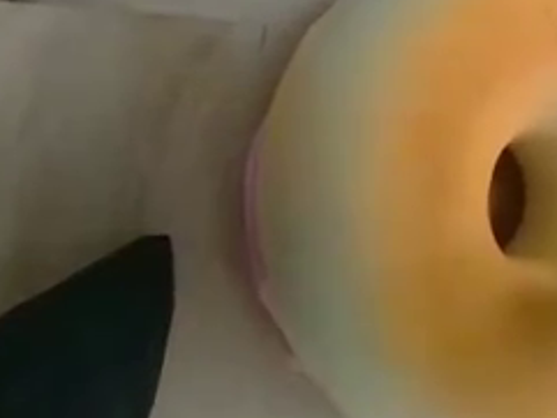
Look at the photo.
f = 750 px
How far away from the viewer does point (98, 220) sit, in millimeters? Return JSON.
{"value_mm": 109}

Range to point (100, 123), in millimeters? Return JSON.
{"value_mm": 108}

Does point (86, 312) fall at a range of less than 43 mm from the camera? Return JSON.
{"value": false}

At what distance from the camera does point (190, 229) appear, in millimeters? Return JSON.
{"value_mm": 114}

What's the camera depth reading for point (481, 151), in millimeters? Return JSON.
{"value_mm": 103}

How far does the camera sit from point (38, 188), in millimeters? Return JSON.
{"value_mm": 105}

